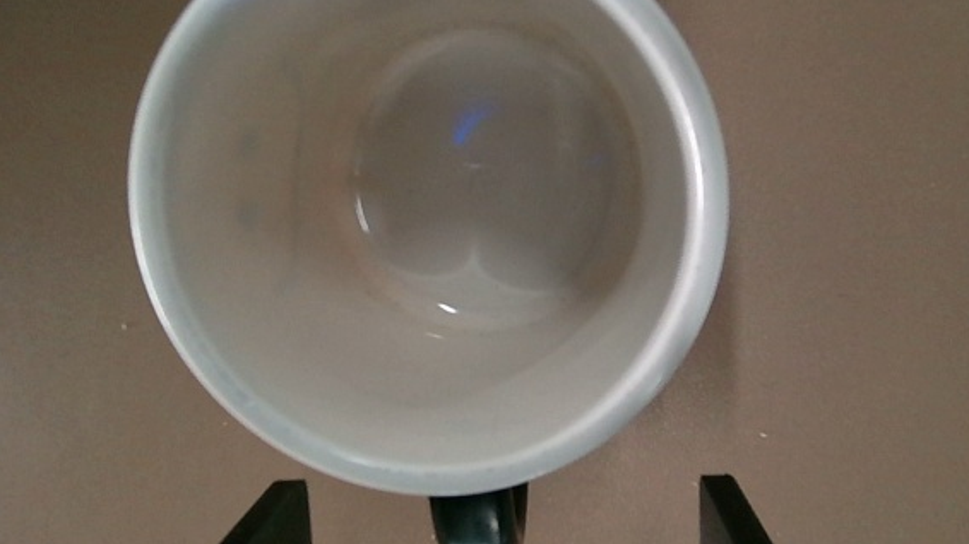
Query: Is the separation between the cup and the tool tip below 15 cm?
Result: Yes.
